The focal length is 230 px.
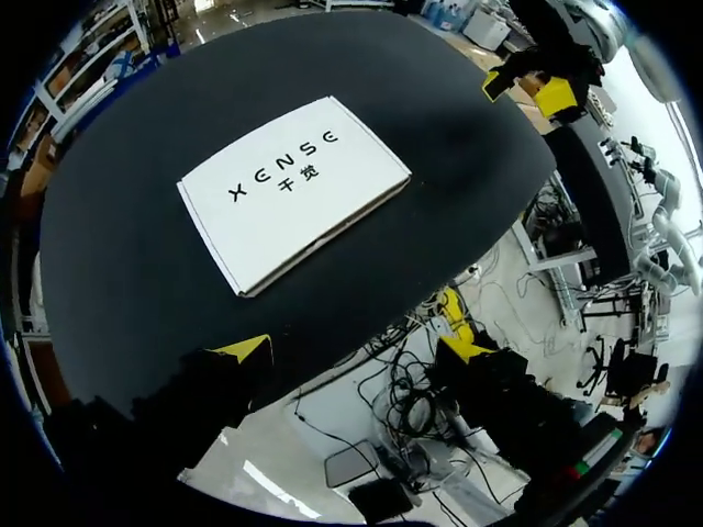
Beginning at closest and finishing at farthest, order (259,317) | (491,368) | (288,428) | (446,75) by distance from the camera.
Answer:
(491,368)
(259,317)
(446,75)
(288,428)

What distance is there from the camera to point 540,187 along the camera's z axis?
32.6 centimetres

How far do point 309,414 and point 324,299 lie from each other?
0.827 metres

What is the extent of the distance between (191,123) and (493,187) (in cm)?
45.6

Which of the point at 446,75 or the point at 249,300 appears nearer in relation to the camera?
the point at 249,300

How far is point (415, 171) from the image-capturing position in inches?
10.51

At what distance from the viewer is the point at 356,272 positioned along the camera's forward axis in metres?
0.231

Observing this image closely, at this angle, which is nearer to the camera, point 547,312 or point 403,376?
point 403,376

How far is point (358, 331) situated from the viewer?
221 mm

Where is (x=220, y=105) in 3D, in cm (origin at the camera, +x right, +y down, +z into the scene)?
(-19.5, -22.3, 24.4)

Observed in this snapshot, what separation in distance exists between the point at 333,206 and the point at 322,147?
0.065 metres

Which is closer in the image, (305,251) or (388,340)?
(305,251)

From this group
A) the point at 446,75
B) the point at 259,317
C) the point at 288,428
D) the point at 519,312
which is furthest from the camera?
the point at 519,312

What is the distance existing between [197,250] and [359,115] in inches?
10.32

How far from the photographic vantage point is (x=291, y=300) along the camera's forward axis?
0.215 m

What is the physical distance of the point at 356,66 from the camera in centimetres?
29.9

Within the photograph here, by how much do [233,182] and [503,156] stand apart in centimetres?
40.6

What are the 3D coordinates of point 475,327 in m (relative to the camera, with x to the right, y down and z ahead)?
(0.621, 0.356, 1.037)

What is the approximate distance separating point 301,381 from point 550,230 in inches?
68.35

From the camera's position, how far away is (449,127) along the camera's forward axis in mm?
299

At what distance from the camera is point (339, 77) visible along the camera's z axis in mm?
286

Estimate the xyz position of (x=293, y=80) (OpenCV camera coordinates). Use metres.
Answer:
(-0.092, -0.273, 0.271)

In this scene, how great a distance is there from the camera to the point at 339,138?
0.211 meters
